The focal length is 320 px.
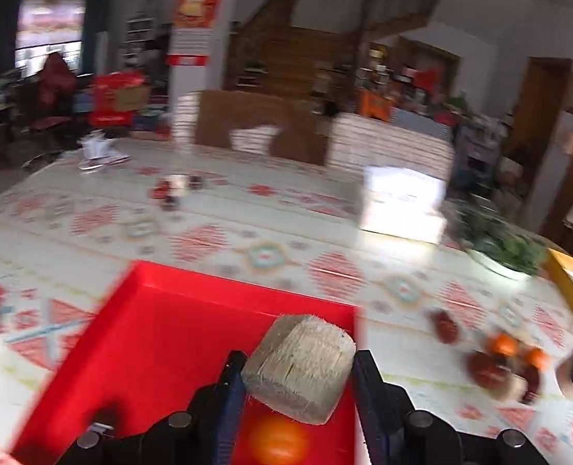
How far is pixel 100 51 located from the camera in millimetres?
5011

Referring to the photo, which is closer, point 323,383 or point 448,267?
point 323,383

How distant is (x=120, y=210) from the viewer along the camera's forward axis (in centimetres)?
45.6

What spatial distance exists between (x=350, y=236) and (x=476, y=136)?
3.904 meters

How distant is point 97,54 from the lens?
16.303ft

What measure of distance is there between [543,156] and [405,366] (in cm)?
350.4

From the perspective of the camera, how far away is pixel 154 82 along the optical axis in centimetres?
242.6

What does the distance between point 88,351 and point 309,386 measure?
22.6 cm

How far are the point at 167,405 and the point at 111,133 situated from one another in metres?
2.754

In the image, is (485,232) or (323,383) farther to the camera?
(485,232)

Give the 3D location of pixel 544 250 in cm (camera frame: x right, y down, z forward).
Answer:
(49.9, 1.5, 46.8)

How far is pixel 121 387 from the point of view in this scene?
8.25 inches

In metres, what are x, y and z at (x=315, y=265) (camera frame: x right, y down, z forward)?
(0.037, 0.042, 0.403)

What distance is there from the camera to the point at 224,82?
9.842 feet

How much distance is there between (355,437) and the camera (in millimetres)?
194

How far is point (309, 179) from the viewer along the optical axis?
2.220 feet

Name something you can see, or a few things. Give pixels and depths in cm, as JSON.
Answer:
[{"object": "red tray", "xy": [147, 341], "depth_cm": 25.6}]
